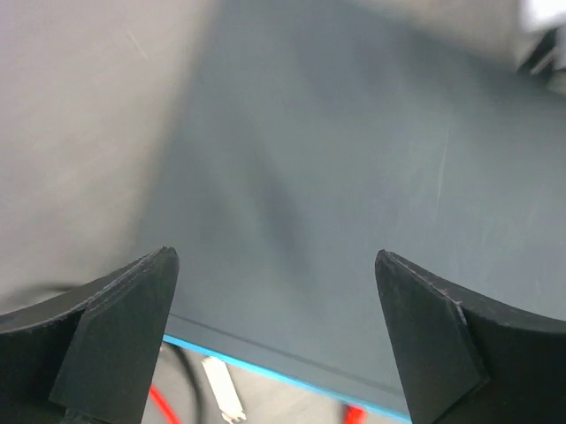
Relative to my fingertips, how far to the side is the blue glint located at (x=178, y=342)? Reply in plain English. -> For the fingers to line up with the blue glint located at (x=178, y=342), the hand should shift 7.9 cm to the left.
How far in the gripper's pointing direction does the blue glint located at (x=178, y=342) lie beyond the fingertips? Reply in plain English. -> The forward distance from the fingertips along the gripper's pointing direction to the blue glint located at (x=178, y=342) is 1.5 cm.
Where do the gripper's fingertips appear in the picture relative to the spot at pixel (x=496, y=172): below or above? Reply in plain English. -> The gripper's fingertips appear below the spot at pixel (x=496, y=172) in the picture.
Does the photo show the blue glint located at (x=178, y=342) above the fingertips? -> No.
